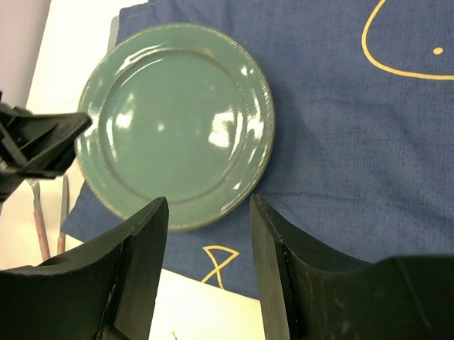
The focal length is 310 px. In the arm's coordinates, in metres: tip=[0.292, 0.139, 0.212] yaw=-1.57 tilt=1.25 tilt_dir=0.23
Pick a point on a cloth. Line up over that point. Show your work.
Cloth: at (366, 171)
Spot straight below the gripper: (323, 228)
Gap right in the picture ≈ 0.047 m
Gap up in the picture ≈ 0.048 m
Picture right, in the arm's axes = (cos(yaw), sin(yaw)) = (cos(-1.57), sin(-1.57)) = (0.001, -1.000)
Picture up, in the arm's axes = (-sin(yaw), cos(yaw)) = (1.000, 0.001)
Move = gap right · picture right + gap up · picture up = 0.047 · (0.001, -1.000) + 0.048 · (1.000, 0.001) = (0.048, -0.047) m
New position = tip + move = (0.292, 0.139) + (0.048, -0.047) = (0.340, 0.092) m
Length of the move = √(0.048² + (-0.047)²) = 0.067 m
Lined up already (within 0.02 m)? 0.067 ≥ 0.02, so no
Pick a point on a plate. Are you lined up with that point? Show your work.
Plate: at (177, 100)
Spot straight below the gripper: (323, 228)
Gap right in the picture ≈ -0.121 m
Gap up in the picture ≈ 0.142 m
Picture right, in the arm's axes = (cos(yaw), sin(yaw)) = (cos(-1.57), sin(-1.57)) = (0.001, -1.000)
Picture up, in the arm's axes = (-sin(yaw), cos(yaw)) = (1.000, 0.001)
Move = gap right · picture right + gap up · picture up = -0.121 · (0.001, -1.000) + 0.142 · (1.000, 0.001) = (0.142, 0.121) m
New position = tip + move = (0.292, 0.139) + (0.142, 0.121) = (0.434, 0.260) m
Length of the move = √(0.142² + 0.121²) = 0.187 m
Lined up (within 0.02 m)? 0.187 ≥ 0.02, so no
